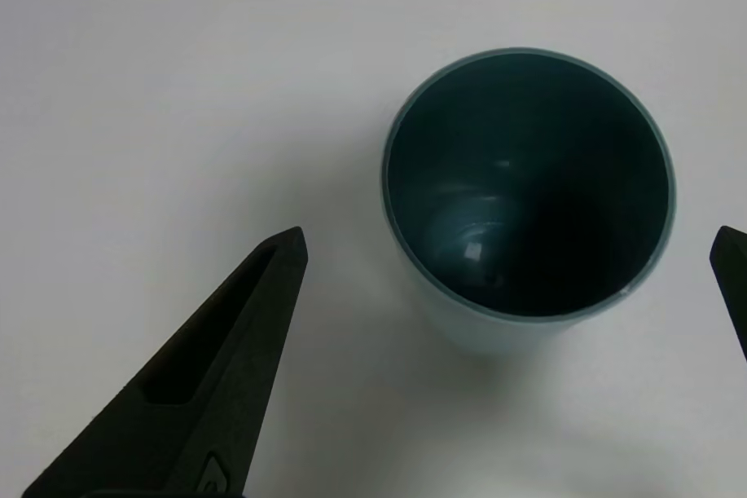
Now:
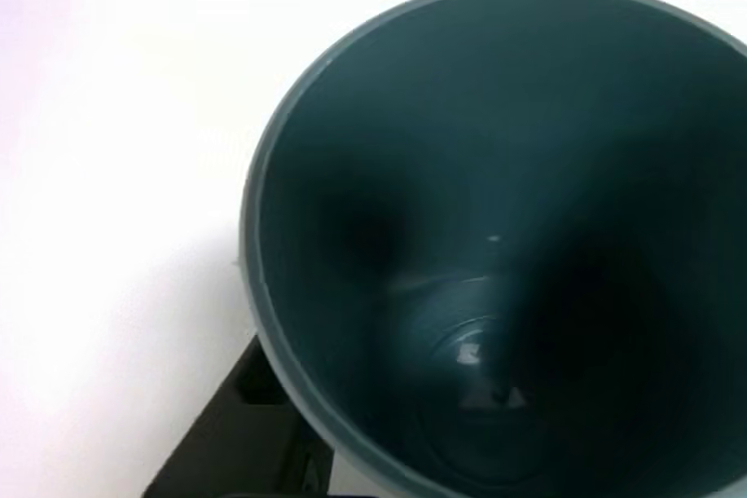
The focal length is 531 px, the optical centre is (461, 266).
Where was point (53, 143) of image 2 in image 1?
[185, 88]
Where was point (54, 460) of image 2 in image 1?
hidden
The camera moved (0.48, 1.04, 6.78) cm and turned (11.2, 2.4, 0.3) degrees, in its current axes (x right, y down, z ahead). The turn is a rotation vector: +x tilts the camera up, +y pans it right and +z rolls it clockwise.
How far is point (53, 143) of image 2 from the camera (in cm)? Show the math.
In image 1: (185, 88)
Lens distortion: small
Without the rotation = (185, 88) rotated by (-11.2, -2.4, -0.3) degrees = (169, 196)
Disparity in x = 169 − 53 = 116 px
Pixels from centre = 169 − 461 = -292 px
Depth = (focal length × move right − pixels from centre × move ahead) ÷ disparity = (531 × 0.48 − (-292) × 6.78) ÷ 116 = (254.88 − (-1979.76)) ÷ 116 = 2234.64 ÷ 116 = 19.3 cm
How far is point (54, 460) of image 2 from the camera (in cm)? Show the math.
In image 1: hidden, so can't triangulate
Depth ≈ 14.4 cm
